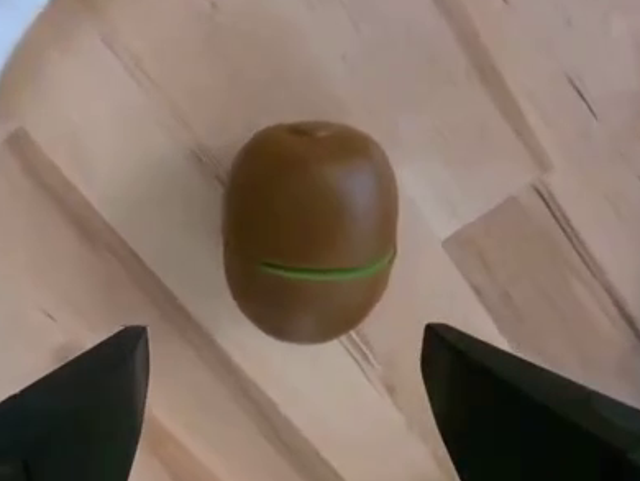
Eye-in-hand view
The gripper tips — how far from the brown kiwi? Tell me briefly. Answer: 4.0 centimeters away.
